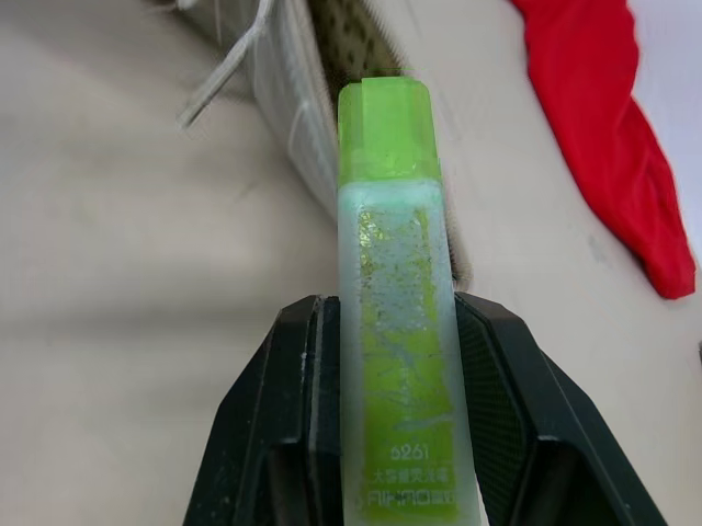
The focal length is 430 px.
### What's the range from the camera to the highlighter seen at column 393, row 285? No need to be exact.
The range from the camera to the highlighter seen at column 393, row 285 is 0.09 m.

### What's the camera's distance to the surface at column 523, row 125? No need to be exact.
Looking through the camera, the surface at column 523, row 125 is about 0.42 m away.

### Is the surface at column 87, row 95 nearer the camera than the surface at column 387, row 499, or is it the reverse?
Of the surface at column 87, row 95 and the surface at column 387, row 499, the lower depth value goes to the surface at column 387, row 499.

### Any idea how far the surface at column 387, row 322 is from the surface at column 606, row 255? No need to be exact.
The straight-line distance between the surface at column 387, row 322 and the surface at column 606, row 255 is 0.42 m.

### What is the depth value of the surface at column 556, row 194? No need to be exact.
In camera coordinates, the surface at column 556, row 194 has a depth of 0.41 m.

### depth of the surface at column 606, row 255 relative to the surface at column 387, row 322, how much more
No need to be exact.
Along the optical axis, the surface at column 606, row 255 lies beyond the surface at column 387, row 322 by 0.34 m.

### What distance separates the surface at column 402, row 288 from the camera? No need to be exact.
The scene depth at the surface at column 402, row 288 is 0.09 m.

### Quick check: how far is the surface at column 87, row 95 from the surface at column 402, row 288? No need to be exact.
The surface at column 87, row 95 and the surface at column 402, row 288 sit about 0.19 m from each other.

